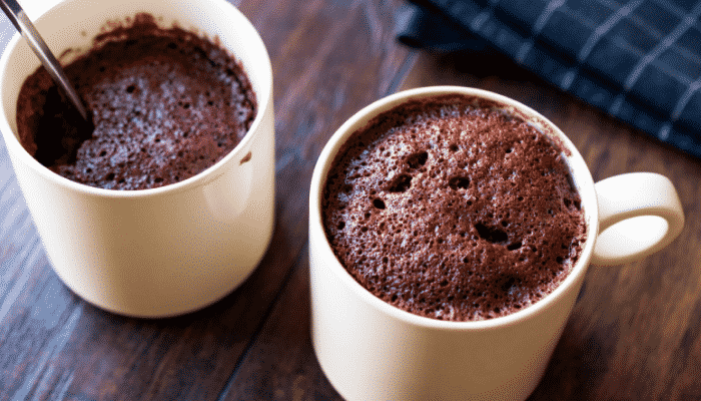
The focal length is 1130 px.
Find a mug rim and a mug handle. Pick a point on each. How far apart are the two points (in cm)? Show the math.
Mug rim: pixel (432, 322), depth: about 30.4 cm
Mug handle: pixel (635, 217), depth: about 33.9 cm
Offset across the image: about 6.9 cm
Depth offset = 33.9 - 30.4 = 3.5 cm
Total distance = sqrt(offset across the image^2 + depth offset^2) = sqrt(6.9^2 + 3.5^2) = 7.7 cm
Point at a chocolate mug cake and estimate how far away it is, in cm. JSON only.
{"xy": [454, 209], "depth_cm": 32.6}
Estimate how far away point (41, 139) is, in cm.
36.7
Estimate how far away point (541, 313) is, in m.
0.308
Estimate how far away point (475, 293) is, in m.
0.317
